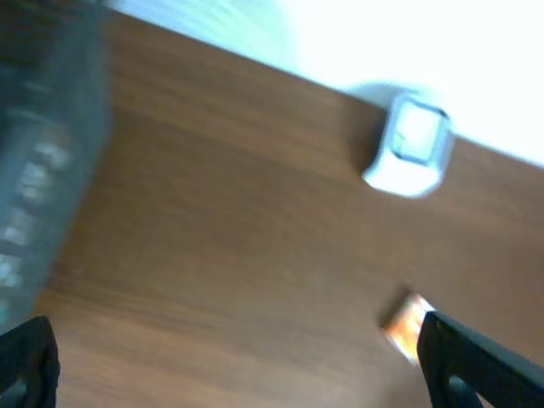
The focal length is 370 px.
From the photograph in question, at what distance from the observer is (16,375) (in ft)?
0.242

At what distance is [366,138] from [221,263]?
1.021 ft

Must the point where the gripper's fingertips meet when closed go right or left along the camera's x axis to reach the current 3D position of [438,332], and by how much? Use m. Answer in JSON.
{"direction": "right", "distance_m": 0.049}

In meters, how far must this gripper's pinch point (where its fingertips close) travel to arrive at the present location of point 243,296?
0.416

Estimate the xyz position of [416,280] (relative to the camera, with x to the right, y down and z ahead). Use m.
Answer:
(0.217, 0.116, 0.576)

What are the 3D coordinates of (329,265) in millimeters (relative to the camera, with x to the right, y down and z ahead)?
(81, 90, 544)

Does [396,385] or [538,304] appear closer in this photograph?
[396,385]

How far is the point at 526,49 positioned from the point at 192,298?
0.525 m

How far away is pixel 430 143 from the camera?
0.552 meters

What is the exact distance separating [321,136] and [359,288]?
0.239 metres

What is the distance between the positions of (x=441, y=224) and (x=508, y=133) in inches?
8.02

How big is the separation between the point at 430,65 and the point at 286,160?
9.49 inches

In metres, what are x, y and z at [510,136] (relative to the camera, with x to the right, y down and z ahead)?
(0.405, -0.115, 0.663)

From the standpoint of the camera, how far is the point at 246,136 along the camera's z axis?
55.8 cm

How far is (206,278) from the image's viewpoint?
492mm

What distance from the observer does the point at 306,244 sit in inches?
21.36

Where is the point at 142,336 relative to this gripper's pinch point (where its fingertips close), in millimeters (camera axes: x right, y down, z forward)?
(-156, 134, 358)

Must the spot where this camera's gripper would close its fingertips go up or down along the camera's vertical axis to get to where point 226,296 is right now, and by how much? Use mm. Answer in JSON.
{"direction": "down", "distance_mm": 91}

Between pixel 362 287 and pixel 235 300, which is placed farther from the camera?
pixel 362 287

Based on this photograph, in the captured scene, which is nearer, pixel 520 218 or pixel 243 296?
pixel 243 296

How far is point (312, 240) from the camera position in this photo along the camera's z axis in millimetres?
546

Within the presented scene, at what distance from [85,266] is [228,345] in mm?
212

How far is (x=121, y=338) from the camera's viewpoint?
0.446 m

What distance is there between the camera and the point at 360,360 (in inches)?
20.57

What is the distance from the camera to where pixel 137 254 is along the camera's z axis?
1.556ft
